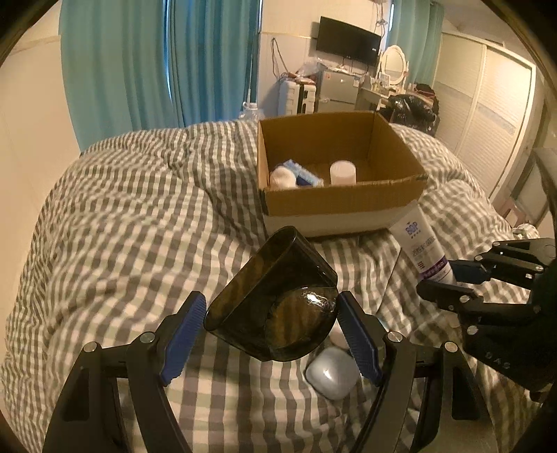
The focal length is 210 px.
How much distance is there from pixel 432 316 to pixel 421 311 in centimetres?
2.1

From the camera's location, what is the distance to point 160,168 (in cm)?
34.6

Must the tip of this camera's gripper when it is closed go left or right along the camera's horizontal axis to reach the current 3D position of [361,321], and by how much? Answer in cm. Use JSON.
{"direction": "right", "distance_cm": 3.8}

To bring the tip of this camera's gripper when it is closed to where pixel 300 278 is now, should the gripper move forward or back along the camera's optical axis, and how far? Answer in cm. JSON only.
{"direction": "back", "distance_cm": 2.8}

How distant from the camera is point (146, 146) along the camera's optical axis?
45.7cm

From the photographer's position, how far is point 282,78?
175.5cm

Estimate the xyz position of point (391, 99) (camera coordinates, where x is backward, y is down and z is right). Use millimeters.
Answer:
(-1161, -1034, 901)

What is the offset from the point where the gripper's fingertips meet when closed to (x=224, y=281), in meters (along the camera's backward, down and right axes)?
(-0.076, 0.008, -0.045)

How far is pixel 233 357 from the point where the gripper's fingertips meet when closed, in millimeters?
63

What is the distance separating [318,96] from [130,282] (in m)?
2.144

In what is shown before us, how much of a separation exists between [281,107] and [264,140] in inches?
70.93

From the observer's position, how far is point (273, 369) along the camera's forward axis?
0.490ft

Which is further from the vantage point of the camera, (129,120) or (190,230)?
(129,120)

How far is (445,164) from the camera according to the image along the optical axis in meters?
0.307

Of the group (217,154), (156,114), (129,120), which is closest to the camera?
(217,154)

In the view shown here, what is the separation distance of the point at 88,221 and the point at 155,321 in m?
0.168

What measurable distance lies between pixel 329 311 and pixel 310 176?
0.824 ft

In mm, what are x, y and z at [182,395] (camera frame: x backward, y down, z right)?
(-102, 101, -57)

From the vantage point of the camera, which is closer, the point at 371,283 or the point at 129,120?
the point at 371,283

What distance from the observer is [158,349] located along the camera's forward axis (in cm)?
6.3

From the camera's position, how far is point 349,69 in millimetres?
1747

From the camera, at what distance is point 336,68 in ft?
5.028

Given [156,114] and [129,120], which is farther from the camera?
[156,114]

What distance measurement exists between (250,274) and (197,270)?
0.378ft

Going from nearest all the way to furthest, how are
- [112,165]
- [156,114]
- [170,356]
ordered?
1. [170,356]
2. [112,165]
3. [156,114]

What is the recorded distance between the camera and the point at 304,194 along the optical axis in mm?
230

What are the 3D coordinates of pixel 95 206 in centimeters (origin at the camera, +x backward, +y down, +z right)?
(-22.5, -4.5, -24.7)
